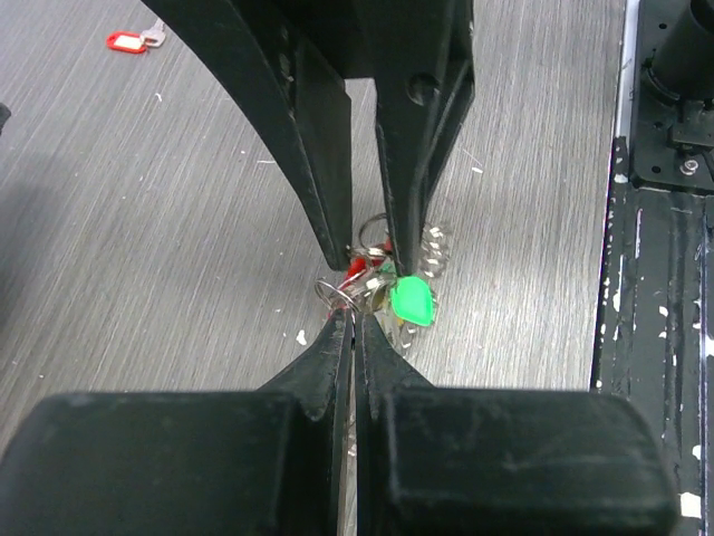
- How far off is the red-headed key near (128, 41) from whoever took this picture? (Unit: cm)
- 43.5 cm
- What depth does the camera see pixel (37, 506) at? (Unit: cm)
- 2.9 cm
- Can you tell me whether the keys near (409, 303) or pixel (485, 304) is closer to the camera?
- the keys near (409, 303)
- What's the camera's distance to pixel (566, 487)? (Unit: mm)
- 30 mm
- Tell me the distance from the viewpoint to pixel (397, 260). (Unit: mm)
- 163 mm
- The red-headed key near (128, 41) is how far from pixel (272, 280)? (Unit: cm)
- 30.9 cm
